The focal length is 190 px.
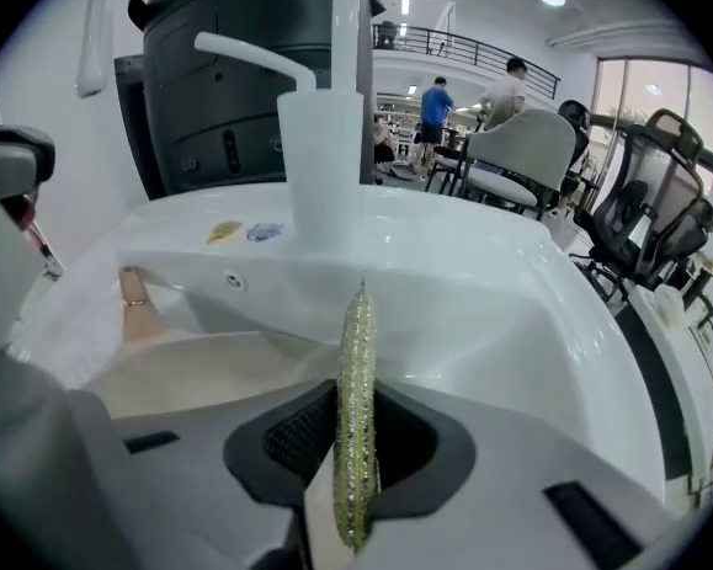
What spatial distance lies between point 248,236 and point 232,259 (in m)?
0.028

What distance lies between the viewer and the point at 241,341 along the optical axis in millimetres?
176

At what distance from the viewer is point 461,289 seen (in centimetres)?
13.4

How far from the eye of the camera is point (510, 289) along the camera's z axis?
127mm

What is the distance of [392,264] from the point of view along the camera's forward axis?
14.0cm

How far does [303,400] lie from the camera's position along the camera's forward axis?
7.5 centimetres

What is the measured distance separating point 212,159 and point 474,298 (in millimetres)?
497

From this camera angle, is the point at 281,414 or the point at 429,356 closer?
the point at 281,414

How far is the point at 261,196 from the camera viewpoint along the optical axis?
197 mm

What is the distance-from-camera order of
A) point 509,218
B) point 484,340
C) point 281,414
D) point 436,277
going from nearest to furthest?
1. point 281,414
2. point 436,277
3. point 484,340
4. point 509,218

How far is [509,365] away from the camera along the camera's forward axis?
139mm

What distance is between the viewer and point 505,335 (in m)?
0.144

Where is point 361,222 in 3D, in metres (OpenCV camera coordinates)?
(0.005, -0.058, 0.168)

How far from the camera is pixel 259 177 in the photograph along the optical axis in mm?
322

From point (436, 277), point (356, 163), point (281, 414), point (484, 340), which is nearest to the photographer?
point (281, 414)

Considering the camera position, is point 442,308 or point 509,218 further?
point 509,218

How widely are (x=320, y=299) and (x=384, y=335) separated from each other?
0.233ft

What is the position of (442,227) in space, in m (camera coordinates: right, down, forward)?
(0.084, -0.056, 0.168)

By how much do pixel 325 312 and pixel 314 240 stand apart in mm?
67

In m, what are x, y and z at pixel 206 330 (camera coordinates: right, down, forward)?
(-0.198, 0.060, 0.200)

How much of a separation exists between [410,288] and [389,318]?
3.6 centimetres

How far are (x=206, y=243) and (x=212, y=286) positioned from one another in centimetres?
4.8

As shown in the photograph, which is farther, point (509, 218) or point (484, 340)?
point (509, 218)
